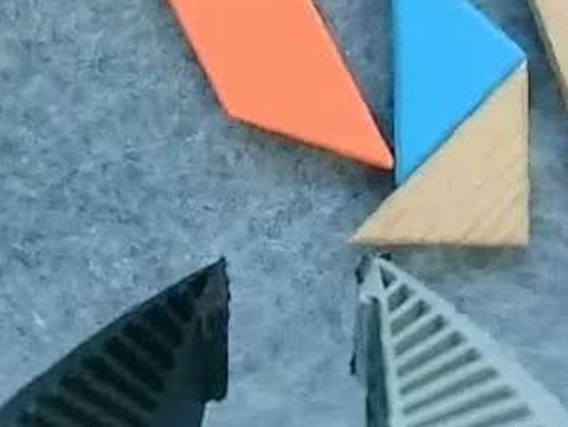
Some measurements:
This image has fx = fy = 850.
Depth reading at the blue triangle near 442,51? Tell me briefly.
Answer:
Maybe 16.1 centimeters.
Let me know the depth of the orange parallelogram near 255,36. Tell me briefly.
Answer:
16.5 centimeters or so.
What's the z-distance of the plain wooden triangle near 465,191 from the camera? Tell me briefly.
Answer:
I'd estimate 16.2 centimeters.
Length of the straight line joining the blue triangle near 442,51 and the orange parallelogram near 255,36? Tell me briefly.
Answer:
3.6 centimeters
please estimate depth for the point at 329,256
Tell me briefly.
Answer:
Its depth is about 17.6 centimeters.
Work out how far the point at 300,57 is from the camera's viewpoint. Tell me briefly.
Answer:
Close to 16.4 centimeters.
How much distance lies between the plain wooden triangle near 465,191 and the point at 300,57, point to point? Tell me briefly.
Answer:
It's about 4.0 centimeters.
